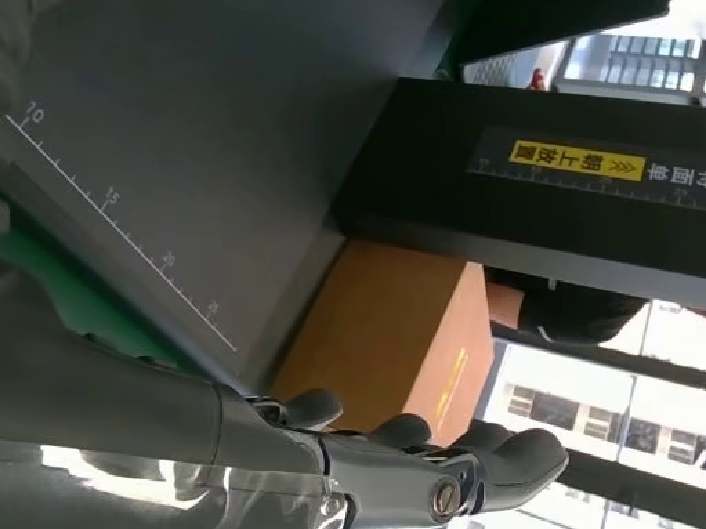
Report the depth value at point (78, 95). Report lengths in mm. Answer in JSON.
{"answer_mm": 262}

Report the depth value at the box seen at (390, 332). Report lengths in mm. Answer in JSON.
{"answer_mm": 473}

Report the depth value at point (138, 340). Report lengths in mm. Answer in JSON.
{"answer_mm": 363}

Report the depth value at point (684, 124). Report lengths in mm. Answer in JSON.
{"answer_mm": 394}

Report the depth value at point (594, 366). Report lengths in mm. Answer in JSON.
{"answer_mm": 2925}

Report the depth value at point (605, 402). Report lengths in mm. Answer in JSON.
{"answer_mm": 2821}

